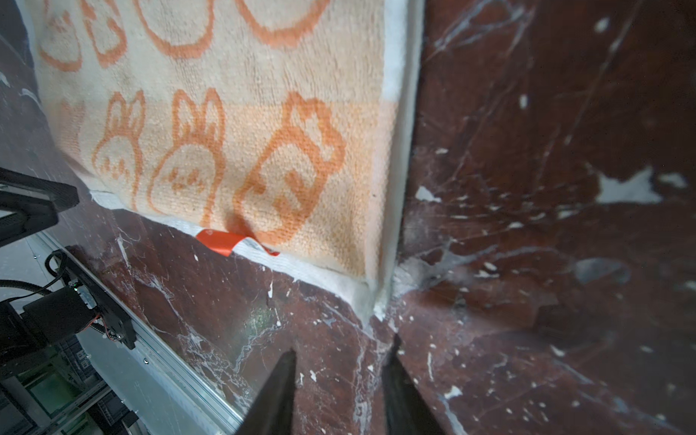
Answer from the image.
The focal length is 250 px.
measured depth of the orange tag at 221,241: 126 mm.
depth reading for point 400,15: 73 mm.
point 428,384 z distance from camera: 126 mm.
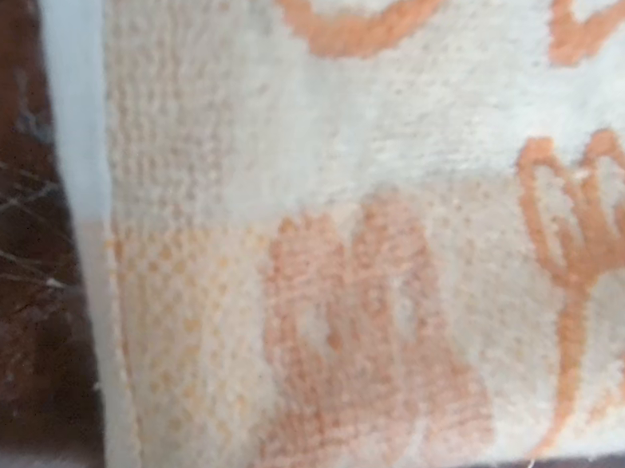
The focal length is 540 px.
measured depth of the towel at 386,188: 95 mm.
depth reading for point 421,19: 85 mm.
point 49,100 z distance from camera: 67 mm.
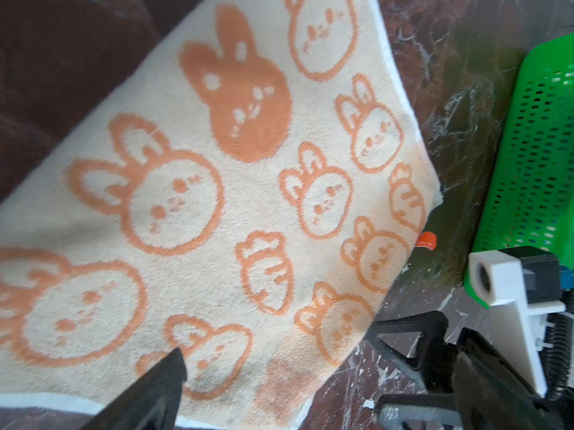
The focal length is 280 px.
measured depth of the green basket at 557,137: 258 mm.
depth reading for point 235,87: 142 mm.
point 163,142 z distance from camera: 134 mm.
